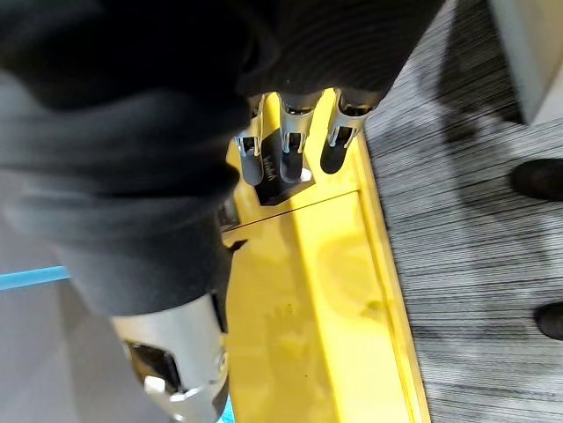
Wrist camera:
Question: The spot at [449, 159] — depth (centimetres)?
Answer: About 53.6 cm from the camera.

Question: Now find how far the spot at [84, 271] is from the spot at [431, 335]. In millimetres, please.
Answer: The distance is about 696 mm.

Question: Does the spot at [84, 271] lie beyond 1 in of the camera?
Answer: yes

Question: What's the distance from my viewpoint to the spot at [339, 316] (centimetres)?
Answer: Somewhere near 48.3 cm.

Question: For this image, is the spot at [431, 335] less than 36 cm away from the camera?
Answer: no

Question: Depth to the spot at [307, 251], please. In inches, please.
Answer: Depth: 20.1 in.

